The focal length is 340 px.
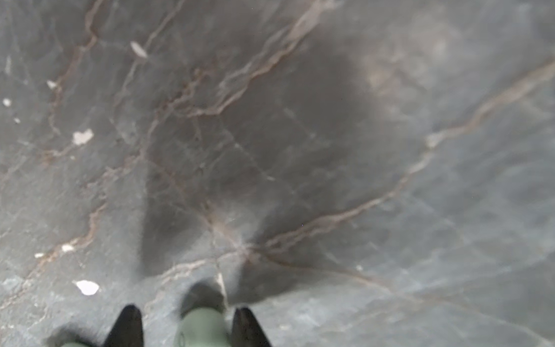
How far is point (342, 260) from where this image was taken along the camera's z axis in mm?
97

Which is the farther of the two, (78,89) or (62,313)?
(62,313)

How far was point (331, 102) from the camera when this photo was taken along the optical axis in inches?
2.84

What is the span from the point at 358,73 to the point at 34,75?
69 mm

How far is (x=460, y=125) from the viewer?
0.08 m

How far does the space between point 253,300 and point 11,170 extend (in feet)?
0.26

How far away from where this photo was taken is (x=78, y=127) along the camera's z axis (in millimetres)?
71

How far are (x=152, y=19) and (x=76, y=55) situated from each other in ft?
0.06

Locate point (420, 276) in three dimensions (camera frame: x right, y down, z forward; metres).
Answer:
(0.034, 0.023, 0.101)

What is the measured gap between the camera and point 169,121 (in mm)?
72

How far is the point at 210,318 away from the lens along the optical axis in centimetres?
10.6

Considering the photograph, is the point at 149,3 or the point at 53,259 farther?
the point at 53,259

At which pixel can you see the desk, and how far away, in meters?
[403,91], 0.072 meters

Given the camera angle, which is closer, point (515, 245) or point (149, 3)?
point (149, 3)

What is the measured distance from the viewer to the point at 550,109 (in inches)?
2.99

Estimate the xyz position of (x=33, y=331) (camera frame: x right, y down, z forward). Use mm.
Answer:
(-95, 59, 119)

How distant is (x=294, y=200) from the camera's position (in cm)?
8.6

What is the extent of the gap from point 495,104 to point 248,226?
56 mm
